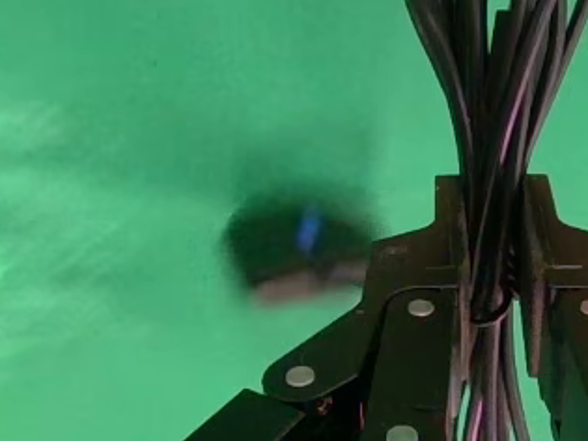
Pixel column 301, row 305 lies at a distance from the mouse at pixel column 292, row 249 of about 28mm.
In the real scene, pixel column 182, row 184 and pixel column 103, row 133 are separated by 38mm, point to point.
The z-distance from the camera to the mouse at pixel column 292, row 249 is 384mm.
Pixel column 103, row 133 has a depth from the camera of 363mm.
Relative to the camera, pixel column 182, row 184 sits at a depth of 371mm.
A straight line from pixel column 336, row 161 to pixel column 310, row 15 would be 67mm long.
